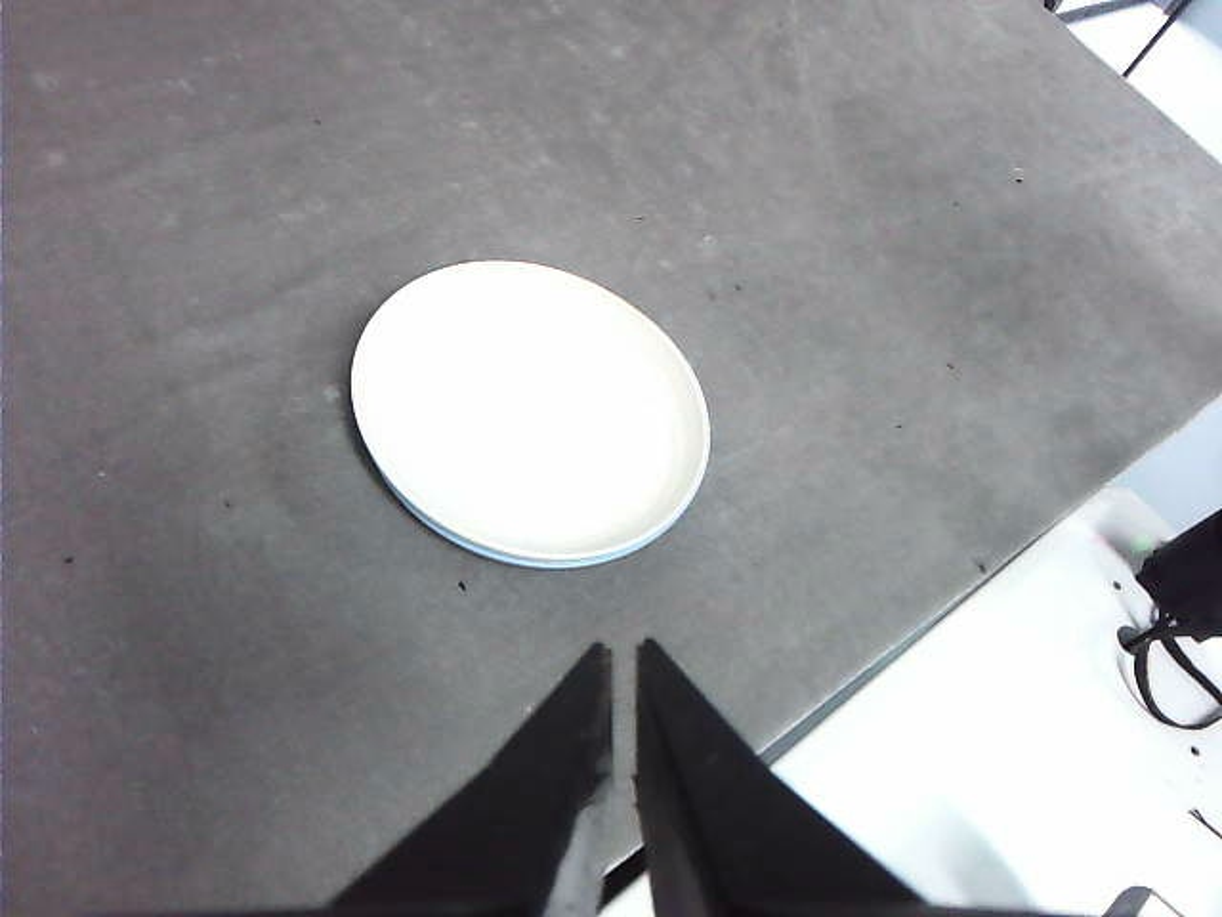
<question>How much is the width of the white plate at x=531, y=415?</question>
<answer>209 mm</answer>
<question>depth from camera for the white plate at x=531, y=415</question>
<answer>That's 504 mm.</answer>
